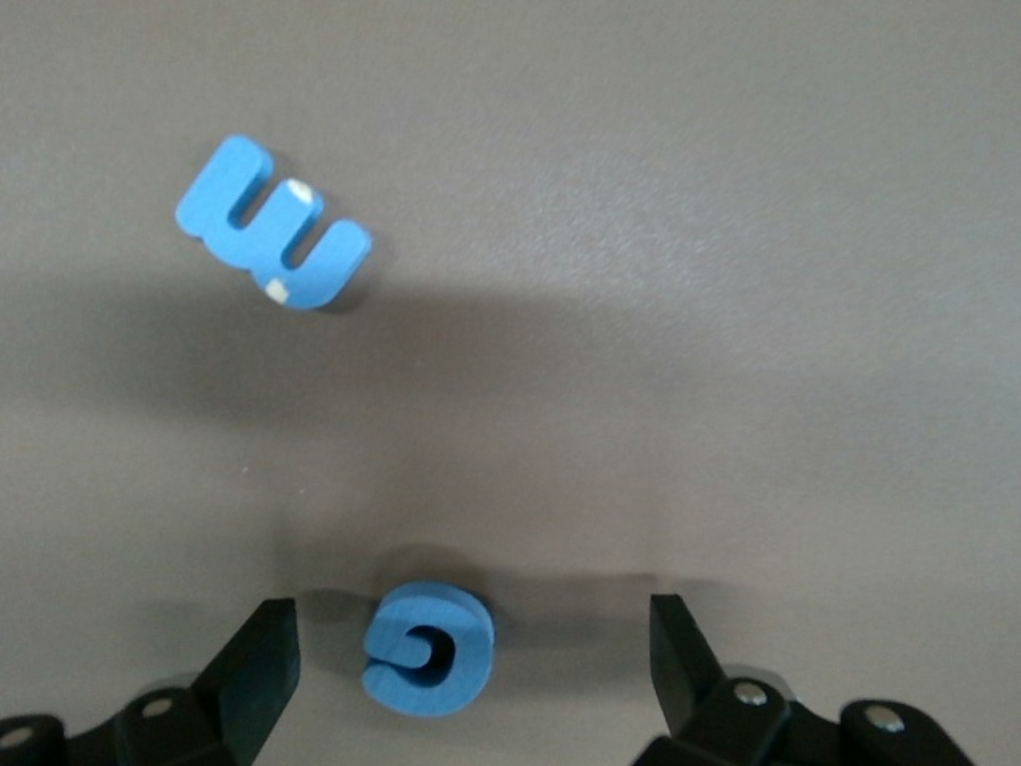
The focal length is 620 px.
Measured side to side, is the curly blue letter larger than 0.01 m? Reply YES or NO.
YES

